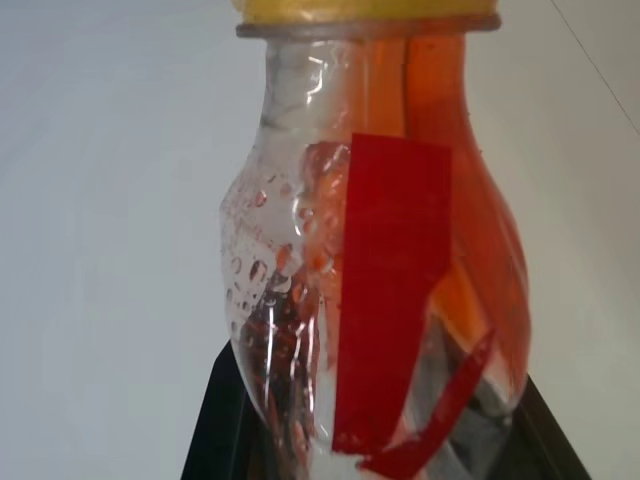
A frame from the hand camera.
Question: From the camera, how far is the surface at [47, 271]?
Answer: Roughly 34.5cm.

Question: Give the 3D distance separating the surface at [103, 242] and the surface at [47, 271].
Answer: They're about 5.5cm apart.

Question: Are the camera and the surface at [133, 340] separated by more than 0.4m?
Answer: no

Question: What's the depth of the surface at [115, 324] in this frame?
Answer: That's 34.1cm.

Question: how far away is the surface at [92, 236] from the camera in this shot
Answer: Close to 35.0cm.

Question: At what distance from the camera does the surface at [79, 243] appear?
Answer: I'd say 34.9cm.

